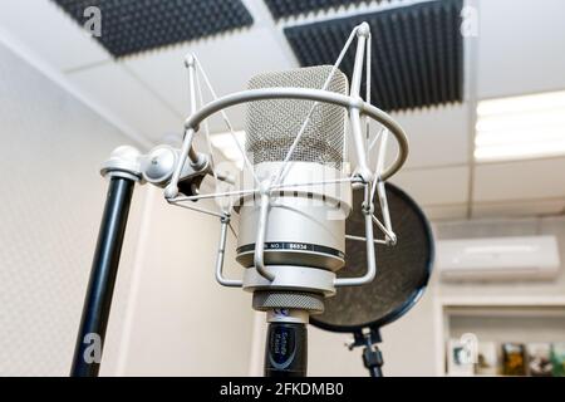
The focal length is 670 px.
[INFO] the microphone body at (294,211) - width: 6.6 centimeters
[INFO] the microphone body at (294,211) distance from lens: 38.9 centimeters
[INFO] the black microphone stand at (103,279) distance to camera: 43.6 centimeters
